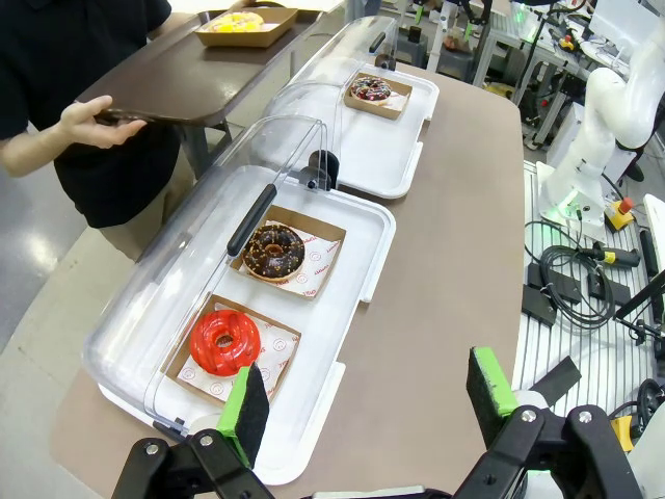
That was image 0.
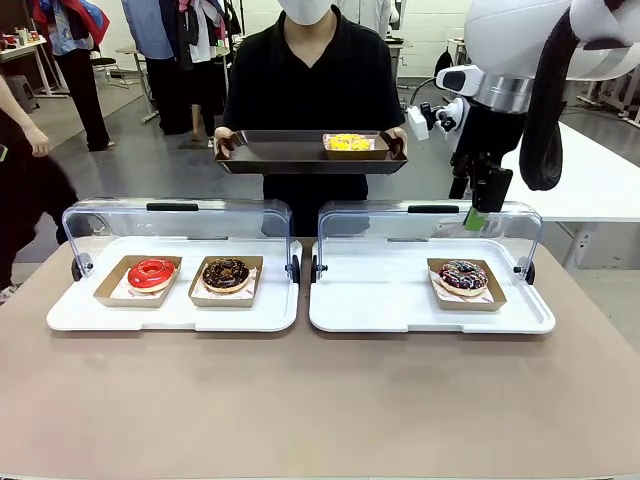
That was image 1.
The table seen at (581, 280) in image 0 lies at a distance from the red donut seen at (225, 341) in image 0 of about eighty-one centimetres.
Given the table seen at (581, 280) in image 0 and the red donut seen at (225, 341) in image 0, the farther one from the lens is the table.
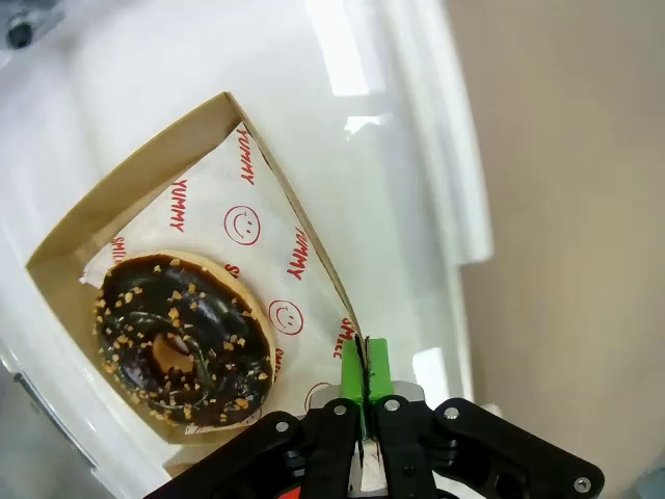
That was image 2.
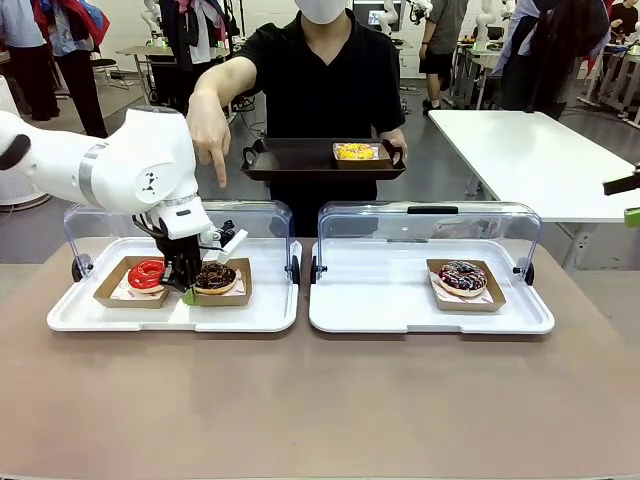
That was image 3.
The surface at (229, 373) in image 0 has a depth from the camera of forty-four centimetres.
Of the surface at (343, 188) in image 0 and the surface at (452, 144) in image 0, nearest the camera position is the surface at (343, 188) in image 0.
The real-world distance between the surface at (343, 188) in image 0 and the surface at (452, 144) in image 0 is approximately thirty centimetres.
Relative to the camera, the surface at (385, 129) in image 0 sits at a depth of seventy-eight centimetres.
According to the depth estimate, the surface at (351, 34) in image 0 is seventy centimetres from the camera.
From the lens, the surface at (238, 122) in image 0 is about two hundred three centimetres away.
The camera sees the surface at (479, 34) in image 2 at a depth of fourteen centimetres.
